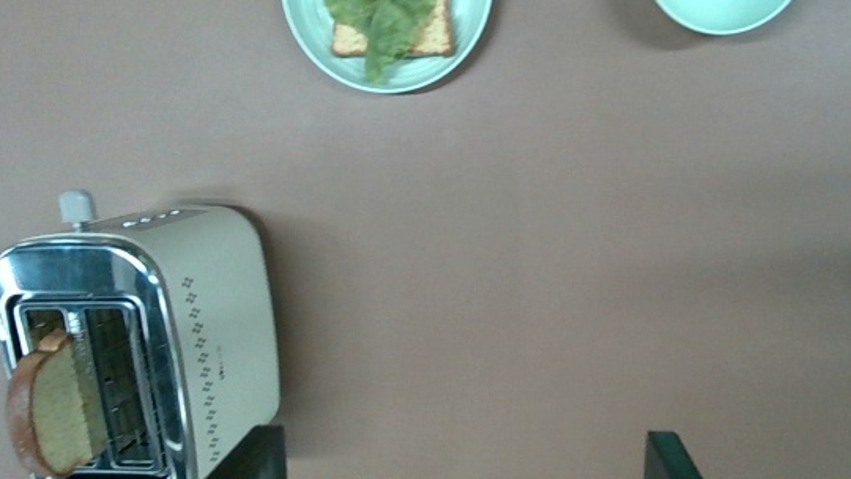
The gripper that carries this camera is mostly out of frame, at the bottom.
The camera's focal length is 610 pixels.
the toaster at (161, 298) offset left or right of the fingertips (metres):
left by 0.260
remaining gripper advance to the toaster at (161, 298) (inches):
12.3
